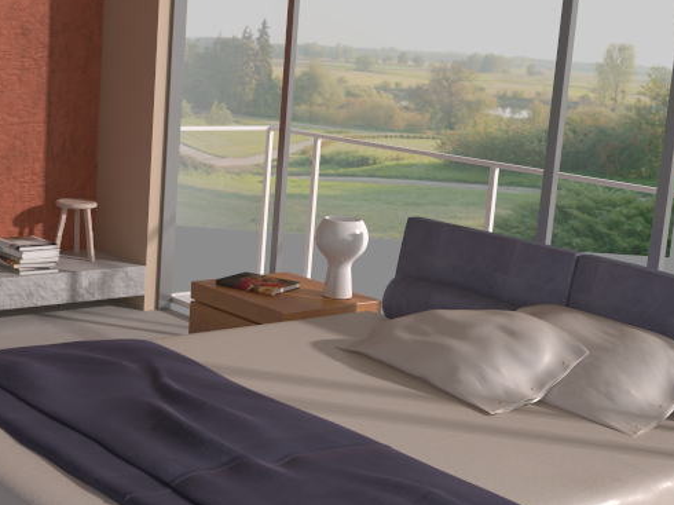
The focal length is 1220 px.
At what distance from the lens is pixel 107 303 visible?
722 cm

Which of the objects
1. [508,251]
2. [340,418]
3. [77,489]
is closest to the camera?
[77,489]

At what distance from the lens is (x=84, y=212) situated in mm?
7028

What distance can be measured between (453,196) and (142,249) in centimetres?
1758

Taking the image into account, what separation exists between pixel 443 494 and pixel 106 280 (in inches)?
166

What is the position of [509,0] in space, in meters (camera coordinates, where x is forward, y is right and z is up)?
(23.67, 3.24, 4.77)

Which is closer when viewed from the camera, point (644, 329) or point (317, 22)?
point (644, 329)

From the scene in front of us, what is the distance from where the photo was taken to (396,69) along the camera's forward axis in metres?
23.8

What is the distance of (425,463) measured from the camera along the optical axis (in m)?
3.31

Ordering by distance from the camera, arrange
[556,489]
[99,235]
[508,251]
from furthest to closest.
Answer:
[99,235] → [508,251] → [556,489]

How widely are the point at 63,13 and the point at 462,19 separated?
17.4m

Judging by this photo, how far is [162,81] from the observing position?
6.91 metres

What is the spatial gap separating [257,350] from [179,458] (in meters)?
1.25

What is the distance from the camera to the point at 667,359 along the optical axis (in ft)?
12.9

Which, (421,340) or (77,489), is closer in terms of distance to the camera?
(77,489)

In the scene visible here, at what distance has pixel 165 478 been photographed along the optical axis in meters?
2.95

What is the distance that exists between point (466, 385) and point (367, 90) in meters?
20.2

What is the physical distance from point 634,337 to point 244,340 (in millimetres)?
1343

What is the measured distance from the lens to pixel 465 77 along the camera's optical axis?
23.9 metres

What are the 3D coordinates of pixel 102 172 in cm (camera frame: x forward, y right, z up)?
(735, -143, 49)

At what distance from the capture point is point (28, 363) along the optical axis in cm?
370

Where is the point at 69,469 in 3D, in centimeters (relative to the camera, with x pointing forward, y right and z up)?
(299, -67, -54)

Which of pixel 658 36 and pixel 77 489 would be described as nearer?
pixel 77 489
